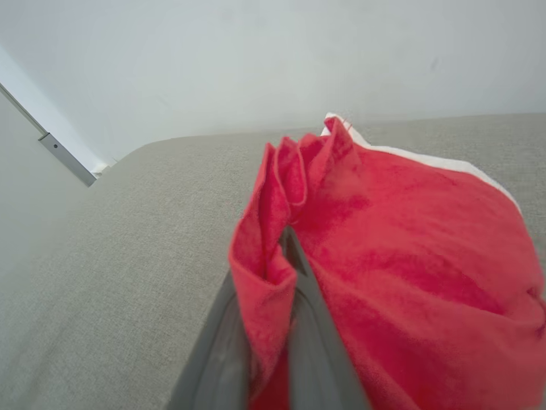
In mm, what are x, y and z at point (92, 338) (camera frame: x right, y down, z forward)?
(-161, 119, 241)

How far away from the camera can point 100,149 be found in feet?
3.275

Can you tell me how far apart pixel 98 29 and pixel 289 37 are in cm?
45.0

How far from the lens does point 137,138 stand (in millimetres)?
851

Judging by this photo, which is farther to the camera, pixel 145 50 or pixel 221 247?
pixel 145 50

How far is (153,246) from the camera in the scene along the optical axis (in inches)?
11.67

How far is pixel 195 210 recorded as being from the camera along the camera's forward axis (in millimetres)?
316

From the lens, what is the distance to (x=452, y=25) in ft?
1.182

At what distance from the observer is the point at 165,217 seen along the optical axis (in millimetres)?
330

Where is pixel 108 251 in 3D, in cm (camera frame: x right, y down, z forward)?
(-19.2, 5.5, 32.5)

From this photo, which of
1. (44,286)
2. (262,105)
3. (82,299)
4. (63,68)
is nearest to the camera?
(82,299)

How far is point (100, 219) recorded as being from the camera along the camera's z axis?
39.7 centimetres

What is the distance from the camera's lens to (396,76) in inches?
16.98

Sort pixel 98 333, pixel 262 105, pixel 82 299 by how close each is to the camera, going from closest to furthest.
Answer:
pixel 98 333
pixel 82 299
pixel 262 105

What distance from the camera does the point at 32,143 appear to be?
2.955ft

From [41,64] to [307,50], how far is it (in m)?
0.797

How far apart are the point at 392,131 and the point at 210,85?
1.382 ft

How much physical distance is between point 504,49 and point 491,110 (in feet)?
0.265

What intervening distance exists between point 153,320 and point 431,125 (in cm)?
32.8

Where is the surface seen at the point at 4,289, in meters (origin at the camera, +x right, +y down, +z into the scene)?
(-0.381, 0.119, 0.382)

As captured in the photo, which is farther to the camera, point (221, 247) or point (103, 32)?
point (103, 32)

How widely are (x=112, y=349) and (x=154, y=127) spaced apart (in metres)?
0.672

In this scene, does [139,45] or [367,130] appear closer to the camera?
[367,130]
